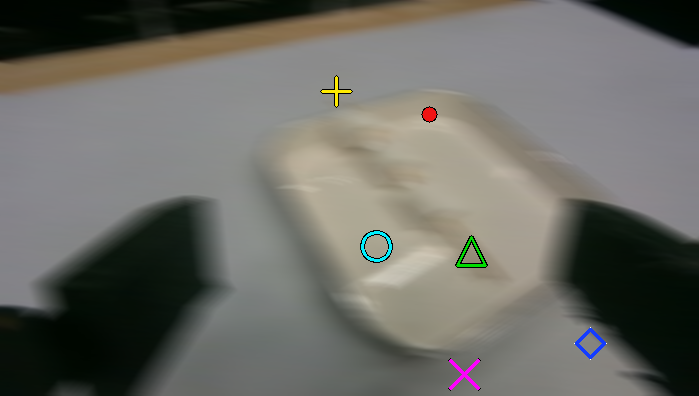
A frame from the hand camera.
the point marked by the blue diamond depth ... 15.5cm
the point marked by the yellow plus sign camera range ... 27.7cm
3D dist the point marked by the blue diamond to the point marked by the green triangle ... 6.3cm
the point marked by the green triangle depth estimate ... 17.7cm
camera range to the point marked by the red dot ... 25.4cm
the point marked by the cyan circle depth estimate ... 17.9cm
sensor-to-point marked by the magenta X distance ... 14.2cm
